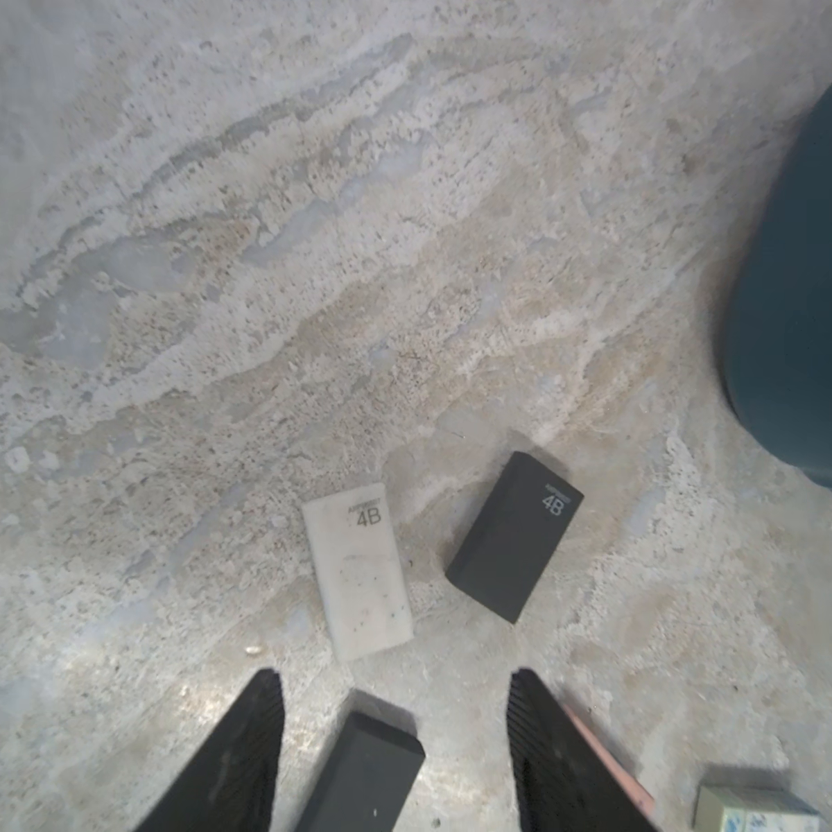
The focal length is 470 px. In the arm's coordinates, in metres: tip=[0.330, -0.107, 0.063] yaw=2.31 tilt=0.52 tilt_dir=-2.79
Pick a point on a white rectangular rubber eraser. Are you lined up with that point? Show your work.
White rectangular rubber eraser: at (349, 530)
Spot straight below the gripper: (369, 611)
Offset right in the picture ≈ -0.005 m
Offset up in the picture ≈ 0.022 m
Picture right, in the arm's axes = (cos(yaw), sin(yaw)) = (cos(2.31), sin(2.31)) = (-0.674, 0.739)
Picture up, in the arm's axes = (-sin(yaw), cos(yaw)) = (-0.739, -0.674)
Move = offset right × picture right + offset up × picture up = -0.005 × (-0.674, 0.739) + 0.022 × (-0.739, -0.674) = (-0.013, -0.019) m
New position = tip + move = (0.330, -0.107) + (-0.013, -0.019) = (0.317, -0.126) m
Length of the move = √((-0.013)² + (-0.019)²) = 0.023 m
Lined up (within 0.02 m)? 0.023 ≥ 0.02, so no
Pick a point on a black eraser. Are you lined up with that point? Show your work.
Black eraser: at (512, 541)
Spot straight below the gripper: (369, 611)
Offset right in the picture ≈ 0.044 m
Offset up in the picture ≈ 0.017 m
Picture right, in the arm's axes = (cos(yaw), sin(yaw)) = (cos(2.31), sin(2.31)) = (-0.674, 0.739)
Picture up, in the arm's axes = (-sin(yaw), cos(yaw)) = (-0.739, -0.674)
Move = offset right × picture right + offset up × picture up = 0.044 × (-0.674, 0.739) + 0.017 × (-0.739, -0.674) = (-0.042, 0.021) m
New position = tip + move = (0.330, -0.107) + (-0.042, 0.021) = (0.288, -0.086) m
Length of the move = √((-0.042)² + 0.021²) = 0.047 m
Lined up (within 0.02 m)? 0.047 ≥ 0.02, so no
